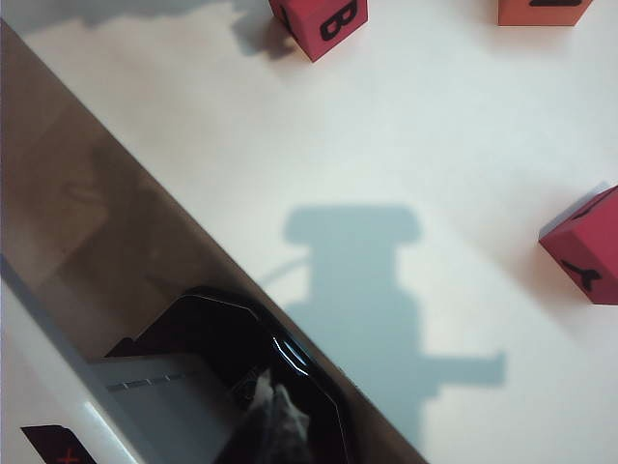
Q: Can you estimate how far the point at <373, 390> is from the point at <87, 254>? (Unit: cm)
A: 104.3cm or so.
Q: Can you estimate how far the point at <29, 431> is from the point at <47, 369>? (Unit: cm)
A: 4.2cm or so.
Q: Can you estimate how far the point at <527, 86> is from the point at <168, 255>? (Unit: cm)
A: 95.6cm or so.
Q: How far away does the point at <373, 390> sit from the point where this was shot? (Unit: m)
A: Looks like 0.282m.
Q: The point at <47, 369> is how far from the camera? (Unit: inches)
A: 12.5in from the camera.
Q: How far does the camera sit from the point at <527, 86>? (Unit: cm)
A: The depth is 29.7cm.
